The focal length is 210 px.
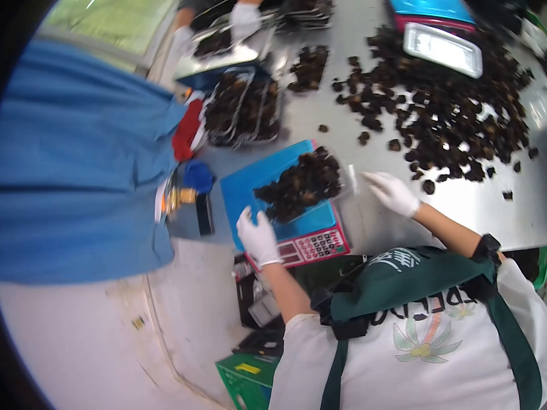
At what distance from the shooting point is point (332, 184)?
44.9cm

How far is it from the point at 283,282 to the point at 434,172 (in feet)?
1.55

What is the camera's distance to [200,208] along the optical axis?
0.80 meters

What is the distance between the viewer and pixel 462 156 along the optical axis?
373 mm

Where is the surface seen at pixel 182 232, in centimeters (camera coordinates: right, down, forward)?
(-42.5, 12.2, 90.4)

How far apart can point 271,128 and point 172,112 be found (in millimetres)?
508

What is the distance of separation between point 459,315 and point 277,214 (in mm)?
437

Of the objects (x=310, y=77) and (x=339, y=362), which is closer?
(x=339, y=362)

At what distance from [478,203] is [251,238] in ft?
2.01

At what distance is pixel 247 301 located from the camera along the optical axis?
155.0 centimetres

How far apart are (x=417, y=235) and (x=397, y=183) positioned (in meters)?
0.20

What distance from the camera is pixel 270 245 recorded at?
16.95 inches

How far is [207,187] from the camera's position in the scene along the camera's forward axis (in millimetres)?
783

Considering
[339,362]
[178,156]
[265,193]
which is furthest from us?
[178,156]

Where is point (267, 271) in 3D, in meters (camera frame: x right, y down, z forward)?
(-0.015, 0.139, 0.425)

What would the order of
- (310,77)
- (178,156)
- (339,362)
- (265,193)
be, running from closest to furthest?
(339,362), (265,193), (310,77), (178,156)

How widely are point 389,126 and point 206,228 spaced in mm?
727

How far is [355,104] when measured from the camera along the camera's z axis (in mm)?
528

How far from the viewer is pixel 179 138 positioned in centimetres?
81.0

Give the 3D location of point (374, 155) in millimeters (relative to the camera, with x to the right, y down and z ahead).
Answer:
(272, -137, 517)

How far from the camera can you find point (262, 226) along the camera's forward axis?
44.9cm

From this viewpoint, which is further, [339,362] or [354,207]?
[354,207]
